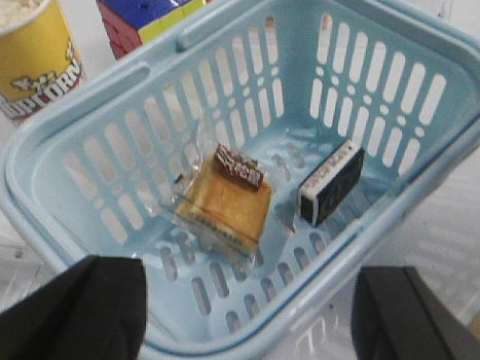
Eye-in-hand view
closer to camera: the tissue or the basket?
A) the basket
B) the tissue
A
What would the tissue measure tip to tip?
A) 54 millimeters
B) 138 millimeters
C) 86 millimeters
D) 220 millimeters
C
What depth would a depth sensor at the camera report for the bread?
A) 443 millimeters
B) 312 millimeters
A
